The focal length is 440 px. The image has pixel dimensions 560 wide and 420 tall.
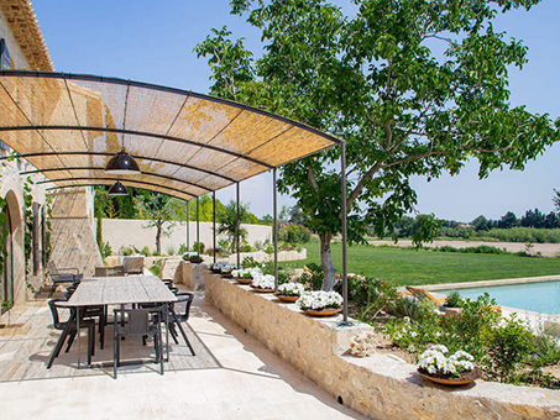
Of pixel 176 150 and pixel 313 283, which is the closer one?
pixel 176 150

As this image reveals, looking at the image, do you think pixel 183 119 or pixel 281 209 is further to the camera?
pixel 281 209

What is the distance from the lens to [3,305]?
723 centimetres

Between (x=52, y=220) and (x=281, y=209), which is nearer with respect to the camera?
(x=52, y=220)

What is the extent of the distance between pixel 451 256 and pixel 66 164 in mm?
25435

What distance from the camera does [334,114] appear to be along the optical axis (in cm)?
983

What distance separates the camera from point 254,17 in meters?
10.1

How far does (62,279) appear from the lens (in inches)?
384

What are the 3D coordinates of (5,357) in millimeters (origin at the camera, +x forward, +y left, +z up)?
(5597, 3421, -1848)

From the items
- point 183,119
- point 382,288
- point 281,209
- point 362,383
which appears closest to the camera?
point 362,383

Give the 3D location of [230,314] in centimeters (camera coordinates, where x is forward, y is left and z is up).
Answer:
(805, 90, -191)

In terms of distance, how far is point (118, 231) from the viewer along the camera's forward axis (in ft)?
70.6

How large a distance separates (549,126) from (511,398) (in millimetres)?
6275

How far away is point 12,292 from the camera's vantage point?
8.97m

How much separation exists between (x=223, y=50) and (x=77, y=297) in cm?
604

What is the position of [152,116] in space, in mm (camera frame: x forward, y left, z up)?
(5290, 1490, 1091)

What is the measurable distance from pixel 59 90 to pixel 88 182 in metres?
6.66

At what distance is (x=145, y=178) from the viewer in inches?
403

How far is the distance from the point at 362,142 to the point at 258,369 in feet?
18.0

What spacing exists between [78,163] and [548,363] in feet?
27.1

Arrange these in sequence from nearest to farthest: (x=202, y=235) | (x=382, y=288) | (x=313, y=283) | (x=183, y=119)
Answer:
(x=183, y=119) < (x=382, y=288) < (x=313, y=283) < (x=202, y=235)

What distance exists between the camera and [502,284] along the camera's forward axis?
15.2 metres

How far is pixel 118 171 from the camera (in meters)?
6.22
